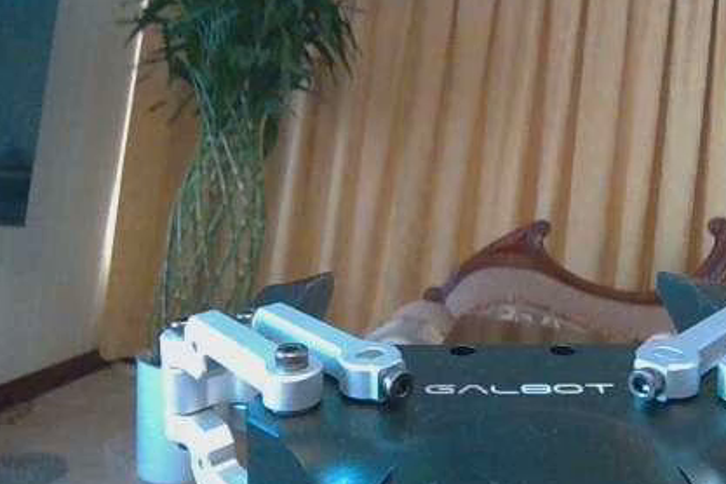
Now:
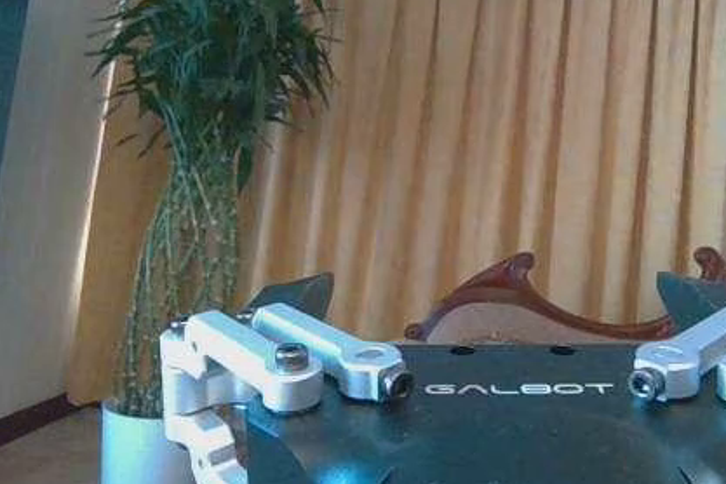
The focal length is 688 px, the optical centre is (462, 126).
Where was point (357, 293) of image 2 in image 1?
[376, 260]
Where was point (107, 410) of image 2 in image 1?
[141, 362]
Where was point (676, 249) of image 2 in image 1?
[691, 221]
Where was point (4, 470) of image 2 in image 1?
[45, 417]
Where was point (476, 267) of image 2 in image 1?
[493, 233]
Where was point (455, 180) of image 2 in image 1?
[474, 149]
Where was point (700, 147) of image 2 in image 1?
[717, 119]
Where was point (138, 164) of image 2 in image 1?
[168, 130]
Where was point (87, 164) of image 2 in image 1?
[118, 130]
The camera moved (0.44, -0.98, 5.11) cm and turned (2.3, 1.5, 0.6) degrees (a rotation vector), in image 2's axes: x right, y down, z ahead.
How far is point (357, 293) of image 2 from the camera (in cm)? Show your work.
Same point in image 1: (376, 260)
Lens distortion: small
With the camera's turn undone = (376, 260) rotated by (-2.3, -1.5, -0.6) degrees = (358, 290)
Shift in y = 290 - 293 = -3 px, too small to triangulate
Estimated depth ≈ 274.3 cm
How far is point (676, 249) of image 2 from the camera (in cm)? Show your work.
Same point in image 1: (691, 221)
Lens distortion: small
With the camera's turn undone = (691, 221) rotated by (-2.3, -1.5, -0.6) degrees = (674, 246)
Shift in y = 246 - 249 = -3 px, too small to triangulate
Estimated depth ≈ 258.9 cm
